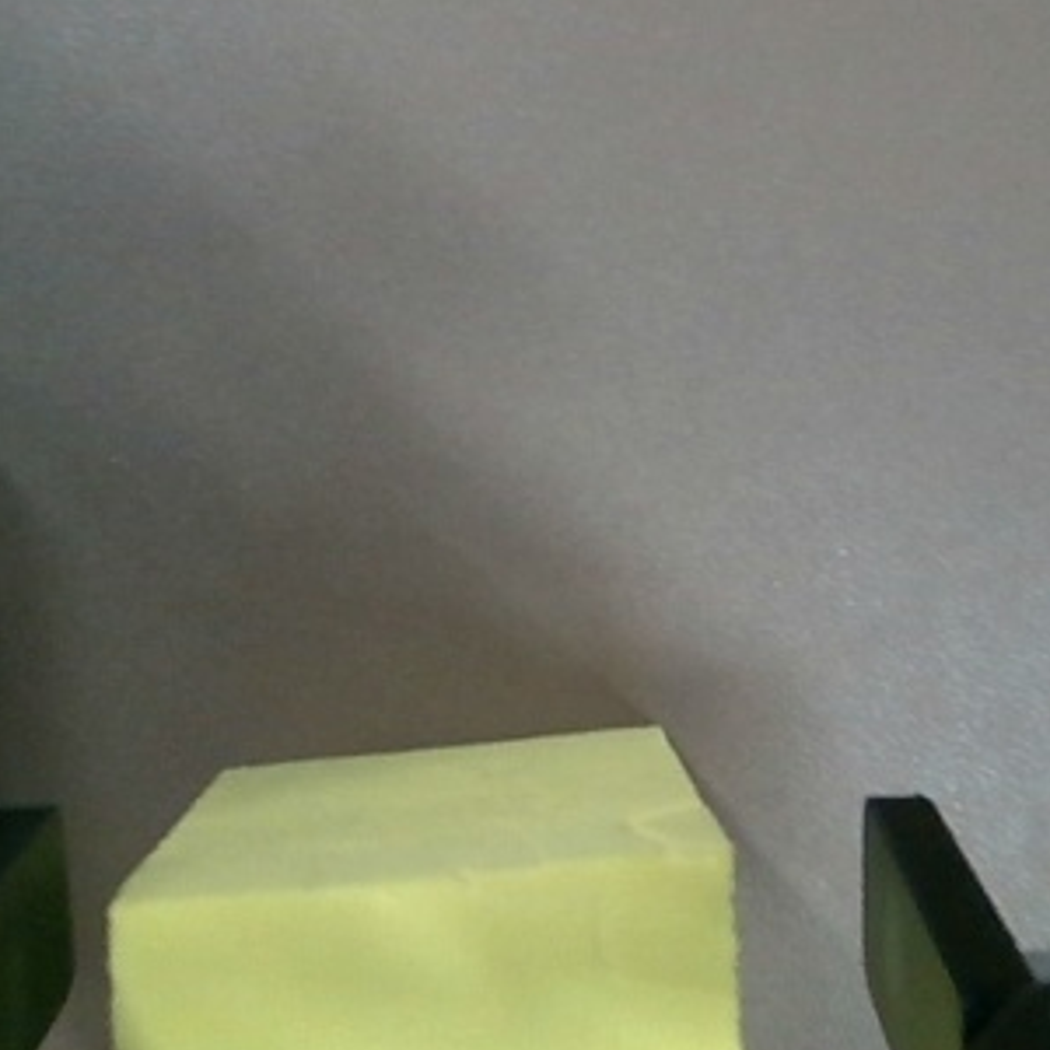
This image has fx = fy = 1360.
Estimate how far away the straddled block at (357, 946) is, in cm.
13.3
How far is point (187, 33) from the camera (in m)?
0.202
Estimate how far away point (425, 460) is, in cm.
19.8
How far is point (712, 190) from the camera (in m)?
0.202
